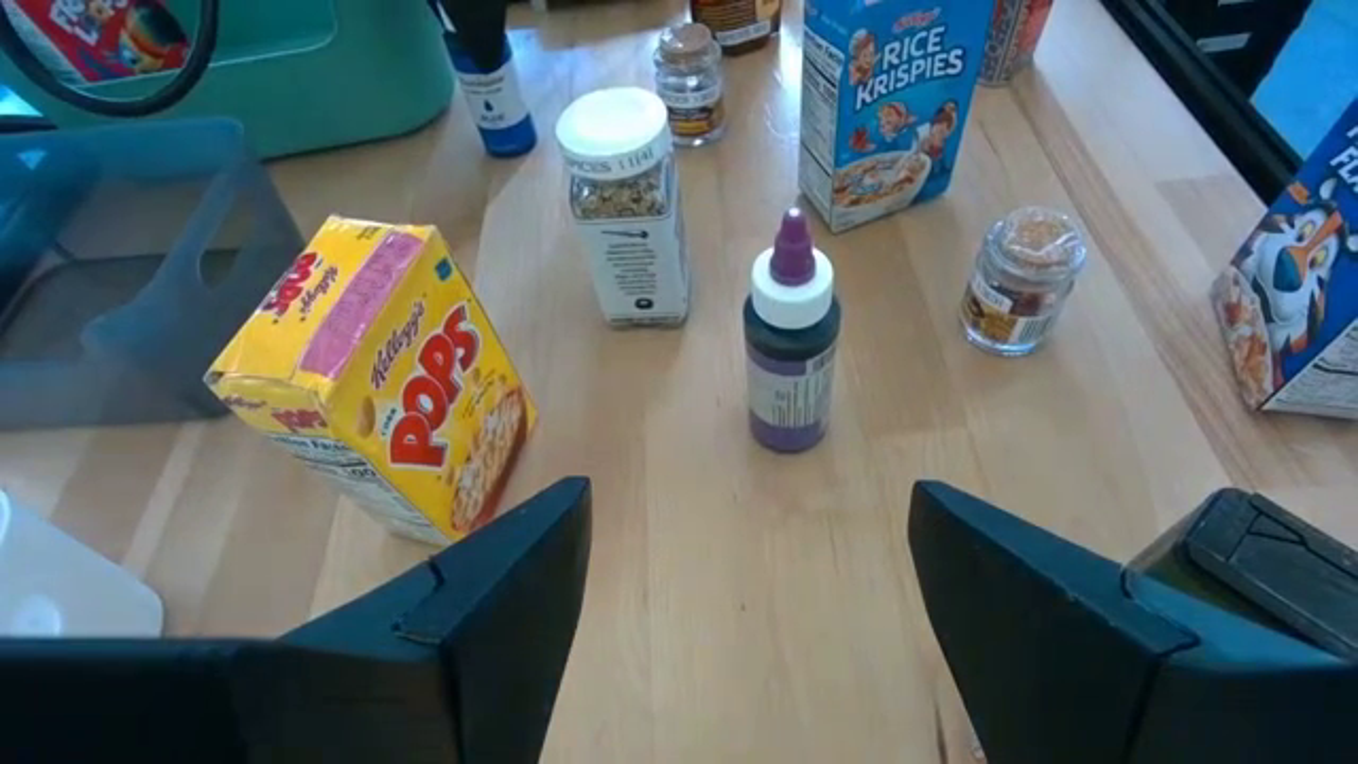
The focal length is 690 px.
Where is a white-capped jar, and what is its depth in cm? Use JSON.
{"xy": [622, 213], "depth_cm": 28.7}
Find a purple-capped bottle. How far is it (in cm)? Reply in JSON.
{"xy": [790, 351], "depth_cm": 24.3}
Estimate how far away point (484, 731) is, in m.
0.067
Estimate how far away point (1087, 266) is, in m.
0.346
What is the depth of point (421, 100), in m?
0.450
